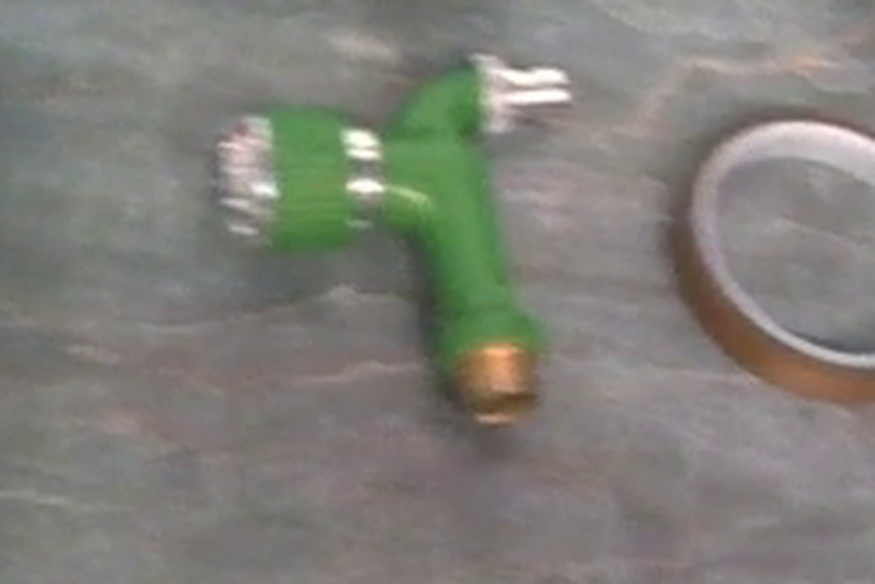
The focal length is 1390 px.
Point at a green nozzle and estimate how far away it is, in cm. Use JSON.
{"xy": [407, 204], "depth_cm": 35.4}
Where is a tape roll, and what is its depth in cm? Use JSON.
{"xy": [831, 246], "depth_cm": 41.7}
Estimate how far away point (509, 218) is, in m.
0.390
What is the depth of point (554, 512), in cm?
34.9
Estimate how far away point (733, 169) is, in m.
0.416
